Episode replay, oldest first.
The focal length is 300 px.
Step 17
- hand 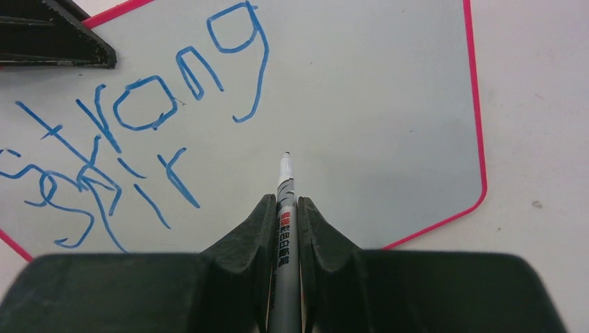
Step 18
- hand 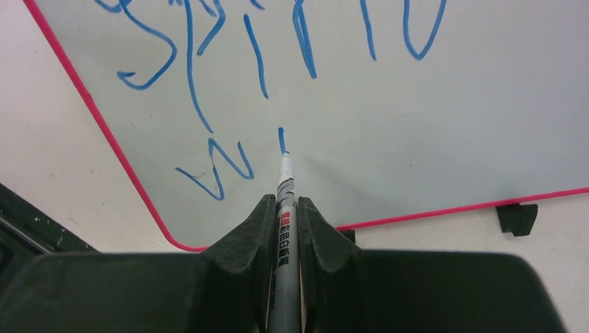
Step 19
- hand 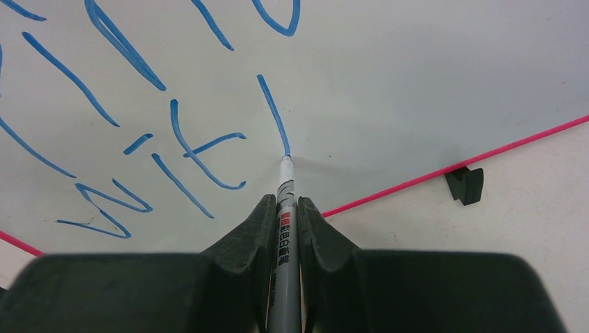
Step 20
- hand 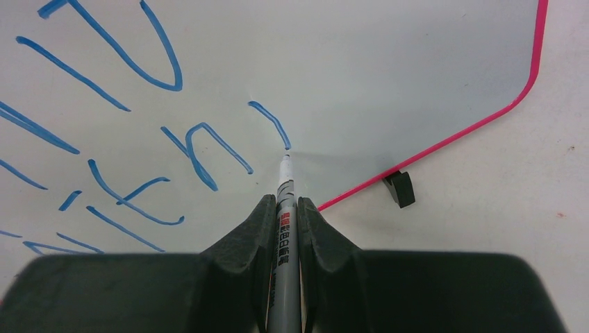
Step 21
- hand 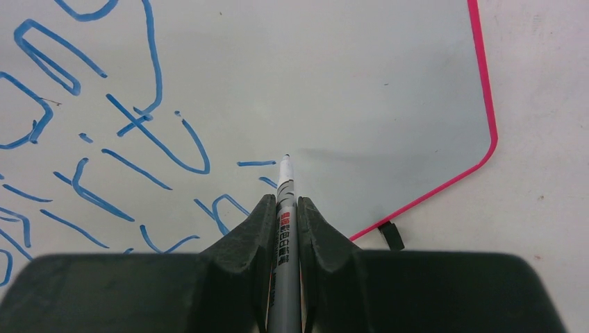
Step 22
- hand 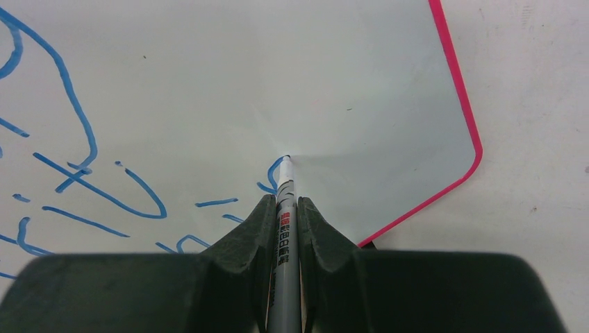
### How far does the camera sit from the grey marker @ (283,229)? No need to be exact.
0.11 m

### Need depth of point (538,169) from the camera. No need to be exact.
0.25 m

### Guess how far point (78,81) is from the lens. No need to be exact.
0.14 m

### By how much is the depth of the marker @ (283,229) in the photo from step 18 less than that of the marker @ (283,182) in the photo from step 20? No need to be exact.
0.04 m

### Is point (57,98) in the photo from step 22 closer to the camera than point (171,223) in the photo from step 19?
yep

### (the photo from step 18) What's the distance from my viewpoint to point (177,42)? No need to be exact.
0.18 m

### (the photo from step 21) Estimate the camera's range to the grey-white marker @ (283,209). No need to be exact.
0.13 m

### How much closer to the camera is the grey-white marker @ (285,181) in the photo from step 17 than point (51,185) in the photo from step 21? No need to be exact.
0.03 m

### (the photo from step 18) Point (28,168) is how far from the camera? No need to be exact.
0.34 m

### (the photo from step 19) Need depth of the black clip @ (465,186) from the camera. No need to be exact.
0.21 m

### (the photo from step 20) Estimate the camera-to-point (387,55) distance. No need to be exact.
0.17 m

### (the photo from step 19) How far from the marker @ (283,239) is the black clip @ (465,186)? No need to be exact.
0.16 m

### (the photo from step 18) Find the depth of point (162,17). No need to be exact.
0.17 m

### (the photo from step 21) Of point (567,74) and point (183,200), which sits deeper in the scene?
point (567,74)

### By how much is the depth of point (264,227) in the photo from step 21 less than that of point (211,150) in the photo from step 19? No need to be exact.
0.08 m

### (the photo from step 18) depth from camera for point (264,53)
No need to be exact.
0.19 m

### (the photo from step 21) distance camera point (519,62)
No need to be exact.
0.29 m

